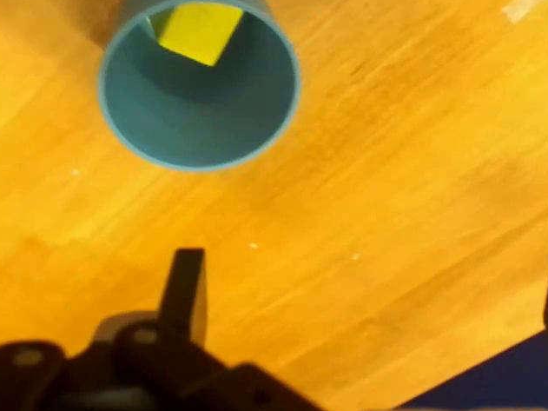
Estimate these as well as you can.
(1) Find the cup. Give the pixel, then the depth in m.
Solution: (200,128), 0.249m
